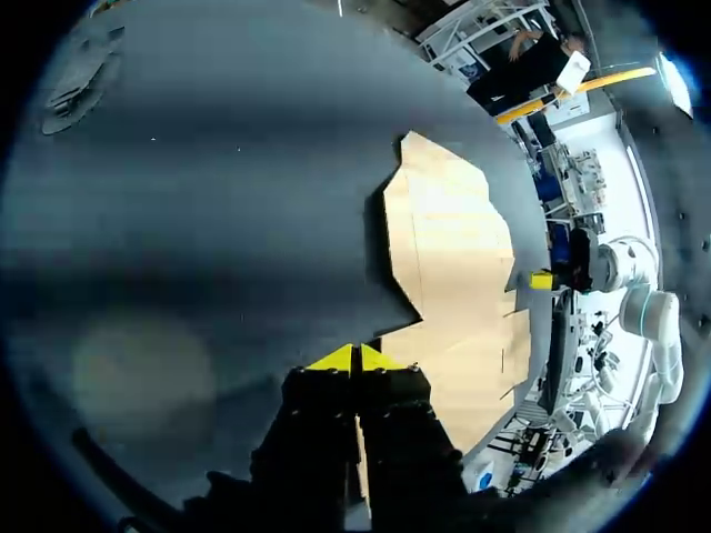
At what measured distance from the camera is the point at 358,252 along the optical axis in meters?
0.162

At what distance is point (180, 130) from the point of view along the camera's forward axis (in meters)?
0.100

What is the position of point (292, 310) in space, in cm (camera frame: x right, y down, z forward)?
(-3.8, 2.9, 13.1)

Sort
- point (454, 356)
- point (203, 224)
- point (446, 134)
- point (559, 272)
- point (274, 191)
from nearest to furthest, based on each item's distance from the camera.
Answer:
point (203, 224)
point (274, 191)
point (454, 356)
point (446, 134)
point (559, 272)

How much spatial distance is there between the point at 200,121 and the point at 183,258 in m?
0.090

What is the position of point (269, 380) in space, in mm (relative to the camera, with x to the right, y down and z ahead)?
(-51, 70, 117)

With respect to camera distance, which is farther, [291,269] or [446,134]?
[446,134]

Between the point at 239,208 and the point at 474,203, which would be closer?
the point at 239,208

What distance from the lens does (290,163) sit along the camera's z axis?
5.57 inches

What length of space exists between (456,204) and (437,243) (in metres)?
0.066

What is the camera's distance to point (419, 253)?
193 mm

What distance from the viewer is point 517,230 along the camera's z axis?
367mm

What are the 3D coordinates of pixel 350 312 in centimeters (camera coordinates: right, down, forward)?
(-0.5, 3.4, 15.2)

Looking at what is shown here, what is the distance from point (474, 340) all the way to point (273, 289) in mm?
224

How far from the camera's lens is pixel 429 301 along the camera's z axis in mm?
194

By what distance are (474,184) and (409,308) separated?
0.683ft

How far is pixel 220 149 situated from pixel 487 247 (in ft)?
0.993

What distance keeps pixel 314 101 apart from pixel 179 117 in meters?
0.108

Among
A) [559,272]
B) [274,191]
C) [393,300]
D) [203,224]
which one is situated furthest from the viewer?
[559,272]

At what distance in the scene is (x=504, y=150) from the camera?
430 millimetres

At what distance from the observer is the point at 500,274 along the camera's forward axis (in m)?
0.289

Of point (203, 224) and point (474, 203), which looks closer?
point (203, 224)

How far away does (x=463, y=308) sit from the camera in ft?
0.737
